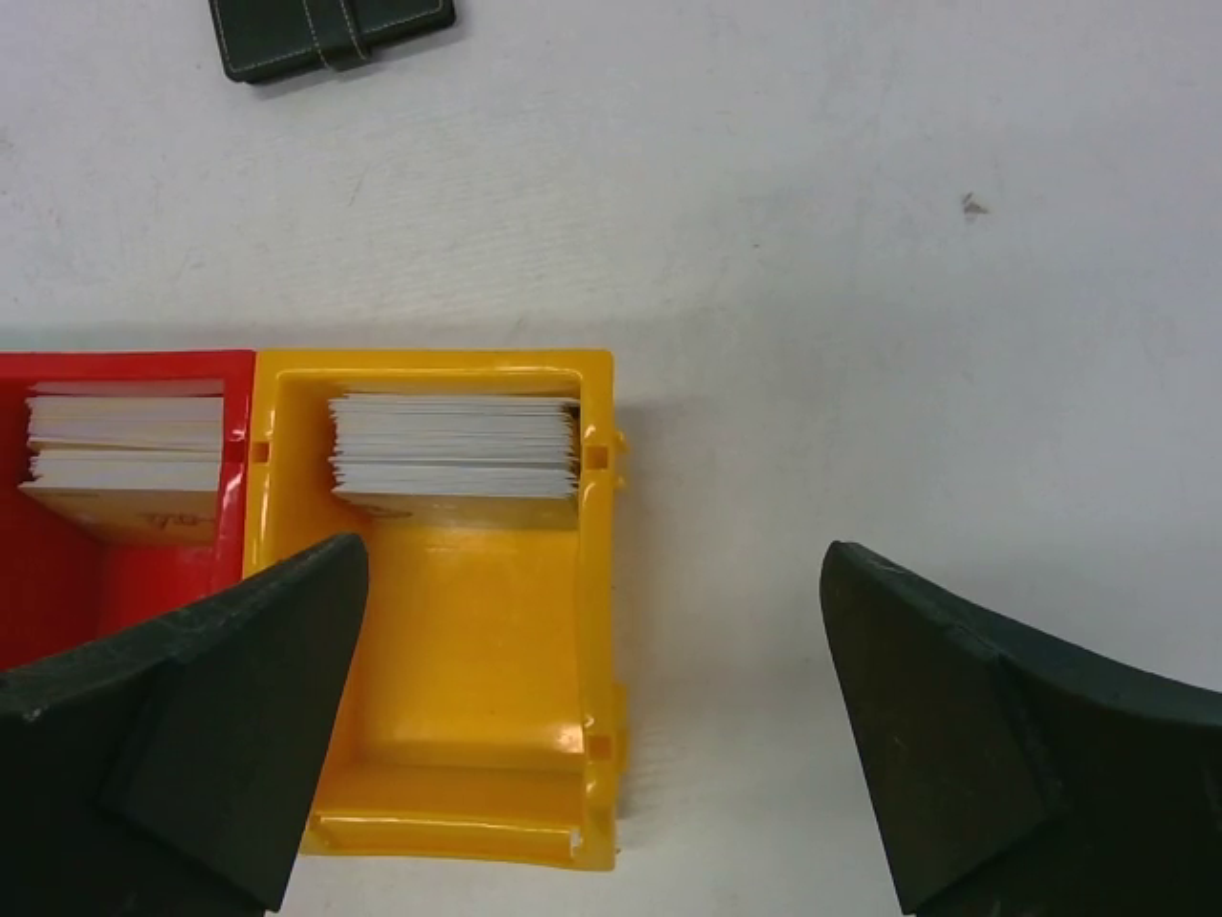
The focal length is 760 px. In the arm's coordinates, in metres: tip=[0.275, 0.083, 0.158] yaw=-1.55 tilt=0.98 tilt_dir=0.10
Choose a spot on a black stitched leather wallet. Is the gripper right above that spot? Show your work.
Black stitched leather wallet: pixel (270, 39)
Going straight down, the gripper lands at: (642, 545)
Offset right in the image ≈ -0.162 m
Offset up in the image ≈ 0.220 m
Image right, in the arm's axes = (cos(yaw), sin(yaw)) = (cos(-1.55), sin(-1.55)) = (0.021, -1.000)
Image up, in the arm's axes = (-sin(yaw), cos(yaw)) = (1.000, 0.021)
Move = offset right * image right + offset up * image up = -0.162 * (0.021, -1.000) + 0.220 * (1.000, 0.021) = (0.217, 0.167) m
Goal = tip + move = (0.275, 0.083) + (0.217, 0.167) = (0.492, 0.250) m
Distance to move = sqrt(0.217^2 + 0.167^2) = 0.274 m
Lined up (within 0.02 m)? 0.274 >= 0.02, so no
